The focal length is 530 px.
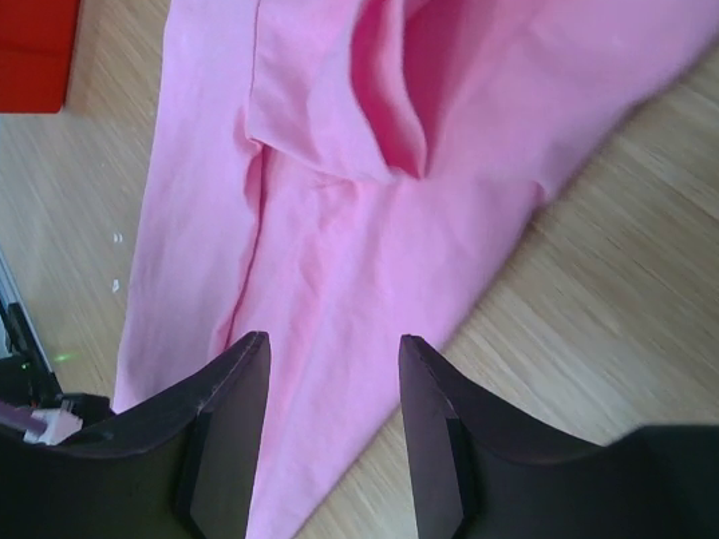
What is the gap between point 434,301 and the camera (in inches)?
8.21

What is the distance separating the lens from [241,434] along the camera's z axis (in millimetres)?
109

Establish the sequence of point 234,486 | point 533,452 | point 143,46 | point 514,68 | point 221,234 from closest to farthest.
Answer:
point 533,452
point 234,486
point 514,68
point 221,234
point 143,46

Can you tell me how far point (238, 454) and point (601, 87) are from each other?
143mm

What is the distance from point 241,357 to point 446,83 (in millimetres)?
129

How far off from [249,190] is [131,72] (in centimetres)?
15.9

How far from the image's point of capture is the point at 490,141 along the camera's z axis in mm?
184

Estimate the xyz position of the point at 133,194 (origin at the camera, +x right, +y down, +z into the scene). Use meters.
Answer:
(-0.169, -0.056, 0.385)

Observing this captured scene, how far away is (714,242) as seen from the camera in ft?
0.471

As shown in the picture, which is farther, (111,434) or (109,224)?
(109,224)

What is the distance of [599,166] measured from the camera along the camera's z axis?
161mm

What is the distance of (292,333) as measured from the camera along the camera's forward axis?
0.274m

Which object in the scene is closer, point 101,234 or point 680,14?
point 680,14

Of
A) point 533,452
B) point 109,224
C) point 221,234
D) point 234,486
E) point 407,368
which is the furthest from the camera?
point 109,224

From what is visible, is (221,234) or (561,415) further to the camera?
(221,234)

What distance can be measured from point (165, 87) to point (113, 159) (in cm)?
10.2

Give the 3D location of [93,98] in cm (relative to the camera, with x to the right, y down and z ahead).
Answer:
(-21.3, -13.7, 41.1)

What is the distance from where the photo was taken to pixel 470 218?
193 millimetres

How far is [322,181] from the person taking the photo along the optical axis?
24.3cm

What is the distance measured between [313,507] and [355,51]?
0.228 meters

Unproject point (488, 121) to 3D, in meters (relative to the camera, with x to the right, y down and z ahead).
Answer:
(0.044, -0.051, 0.183)

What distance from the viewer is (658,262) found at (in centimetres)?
15.3

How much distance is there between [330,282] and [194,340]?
145 mm
